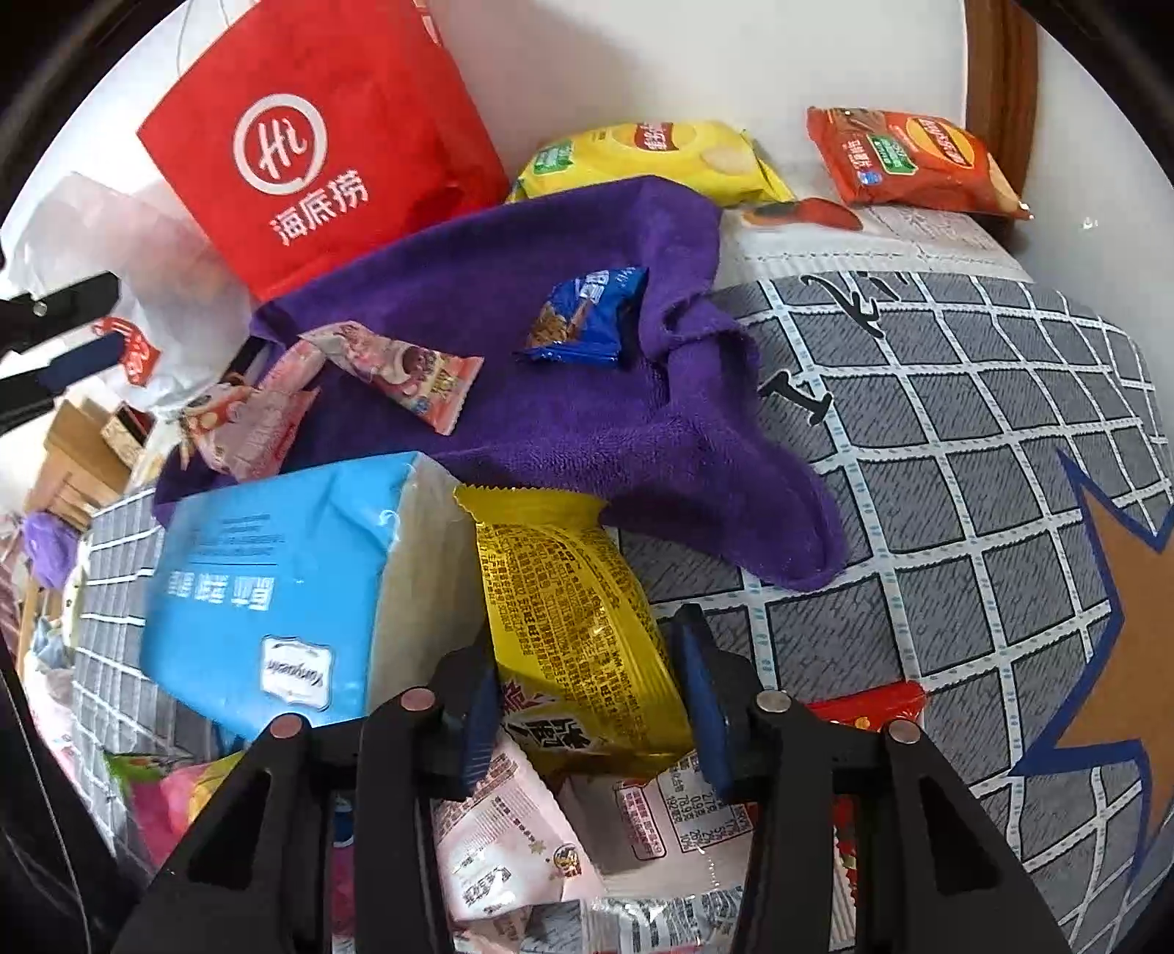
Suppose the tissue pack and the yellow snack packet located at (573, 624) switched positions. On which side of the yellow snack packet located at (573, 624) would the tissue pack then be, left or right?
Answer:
Right.
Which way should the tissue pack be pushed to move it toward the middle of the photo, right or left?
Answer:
Right.
